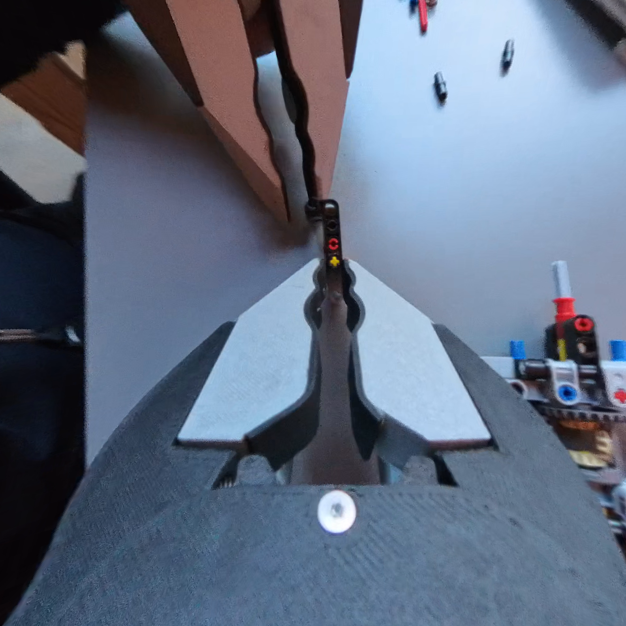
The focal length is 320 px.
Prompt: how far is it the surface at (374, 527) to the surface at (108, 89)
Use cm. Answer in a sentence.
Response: My estimate is 32.3 centimeters.

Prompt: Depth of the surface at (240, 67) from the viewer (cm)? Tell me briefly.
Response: Looks like 12.3 centimeters.

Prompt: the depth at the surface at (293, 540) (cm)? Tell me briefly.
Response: Close to 4.9 centimeters.

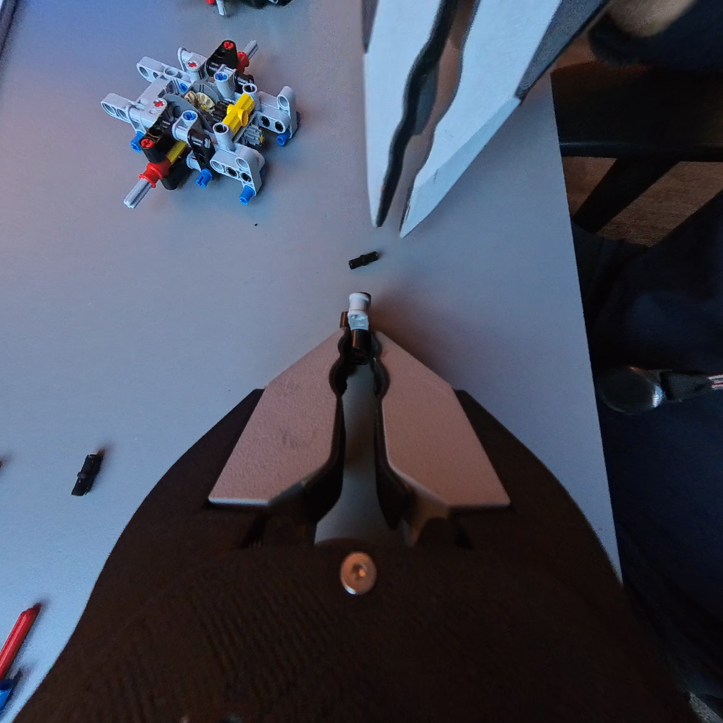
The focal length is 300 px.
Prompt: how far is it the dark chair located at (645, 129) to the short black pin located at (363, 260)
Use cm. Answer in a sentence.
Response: My estimate is 27.9 centimeters.

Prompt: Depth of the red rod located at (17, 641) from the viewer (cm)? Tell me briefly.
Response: Looks like 11.1 centimeters.

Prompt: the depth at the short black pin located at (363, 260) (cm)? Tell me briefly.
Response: Close to 16.3 centimeters.

